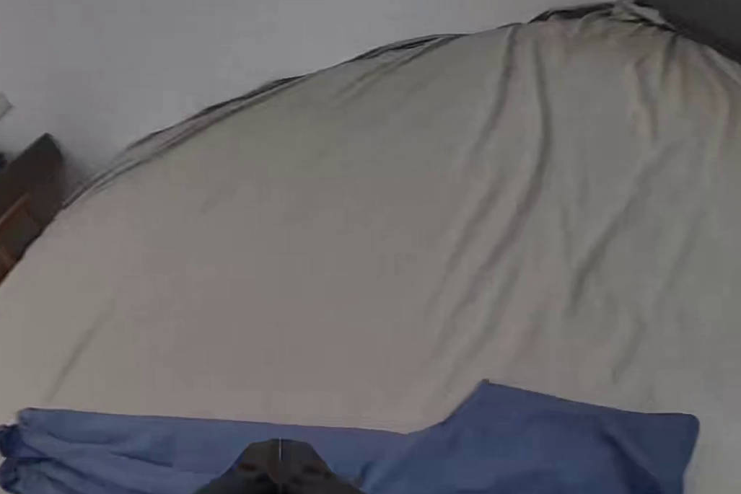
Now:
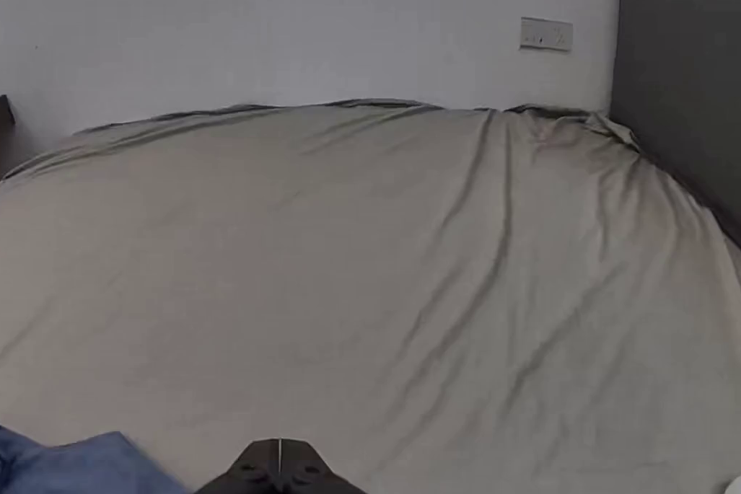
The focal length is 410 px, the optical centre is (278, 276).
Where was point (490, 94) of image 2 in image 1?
[511, 8]
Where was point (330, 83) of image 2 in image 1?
[348, 39]
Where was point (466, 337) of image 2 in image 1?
[517, 245]
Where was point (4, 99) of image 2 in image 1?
[47, 136]
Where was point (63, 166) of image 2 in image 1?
[113, 183]
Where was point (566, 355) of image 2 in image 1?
[629, 244]
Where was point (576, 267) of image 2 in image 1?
[626, 153]
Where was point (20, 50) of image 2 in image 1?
[47, 89]
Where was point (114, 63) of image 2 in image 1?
[138, 76]
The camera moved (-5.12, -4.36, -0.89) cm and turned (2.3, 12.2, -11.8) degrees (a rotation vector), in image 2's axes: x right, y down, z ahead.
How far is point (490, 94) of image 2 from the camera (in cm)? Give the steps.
Same point in image 1: (511, 8)
Lens distortion: too large to triangulate
Depth ≈ 108.8 cm
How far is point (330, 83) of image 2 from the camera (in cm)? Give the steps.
Same point in image 1: (348, 39)
Lens distortion: too large to triangulate
Depth ≈ 118.9 cm
